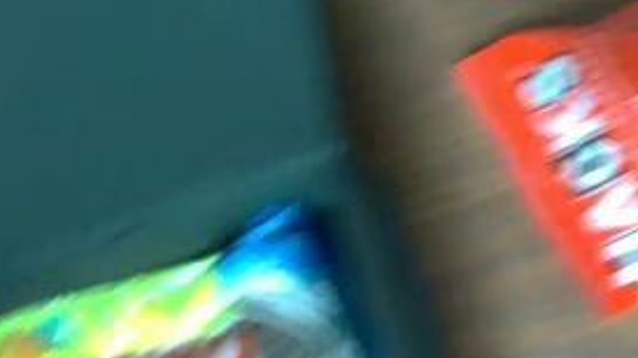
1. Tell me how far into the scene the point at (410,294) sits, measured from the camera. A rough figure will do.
299 millimeters.
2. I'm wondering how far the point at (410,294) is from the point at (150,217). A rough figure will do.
107 millimeters.
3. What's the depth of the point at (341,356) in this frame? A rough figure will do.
261 millimeters.
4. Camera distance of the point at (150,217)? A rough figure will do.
250 millimeters.
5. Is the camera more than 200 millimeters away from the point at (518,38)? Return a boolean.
True
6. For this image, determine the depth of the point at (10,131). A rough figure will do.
296 millimeters.
